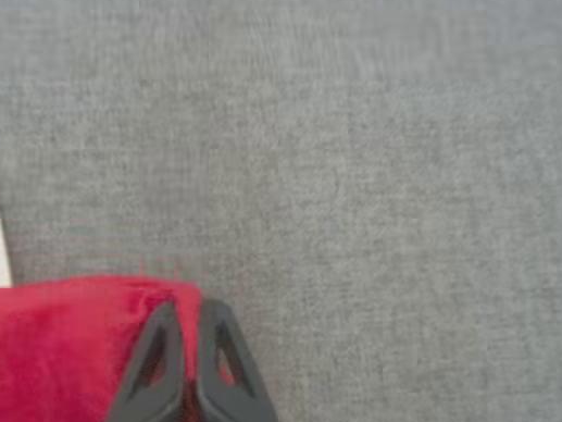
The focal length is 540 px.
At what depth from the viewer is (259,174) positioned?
0.395ft

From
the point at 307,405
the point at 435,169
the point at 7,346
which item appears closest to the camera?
the point at 7,346

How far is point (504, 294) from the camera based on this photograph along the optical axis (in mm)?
119

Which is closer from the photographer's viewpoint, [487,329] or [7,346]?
[7,346]

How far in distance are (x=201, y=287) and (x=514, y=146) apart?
0.078 metres

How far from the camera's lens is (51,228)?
0.359 feet

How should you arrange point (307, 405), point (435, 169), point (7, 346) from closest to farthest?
point (7, 346), point (307, 405), point (435, 169)

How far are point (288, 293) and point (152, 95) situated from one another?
5.4cm

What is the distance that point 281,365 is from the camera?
0.352 feet

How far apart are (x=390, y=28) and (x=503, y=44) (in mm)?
27

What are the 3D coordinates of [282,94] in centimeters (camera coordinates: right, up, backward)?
(0.0, 2.6, -12.8)

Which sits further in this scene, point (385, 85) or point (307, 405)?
point (385, 85)

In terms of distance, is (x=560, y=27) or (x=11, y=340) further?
(x=560, y=27)

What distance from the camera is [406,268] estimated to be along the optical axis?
0.118 m

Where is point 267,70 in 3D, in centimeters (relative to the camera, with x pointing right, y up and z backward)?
(-0.3, 3.2, -13.0)

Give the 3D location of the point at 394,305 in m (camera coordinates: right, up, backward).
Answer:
(0.024, -0.020, -0.115)

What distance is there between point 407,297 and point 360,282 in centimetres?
1.0

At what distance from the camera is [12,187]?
111mm

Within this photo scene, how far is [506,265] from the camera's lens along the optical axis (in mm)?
122

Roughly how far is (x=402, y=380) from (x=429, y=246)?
30mm

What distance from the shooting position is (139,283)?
10.4 centimetres

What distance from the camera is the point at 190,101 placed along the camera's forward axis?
0.407 ft
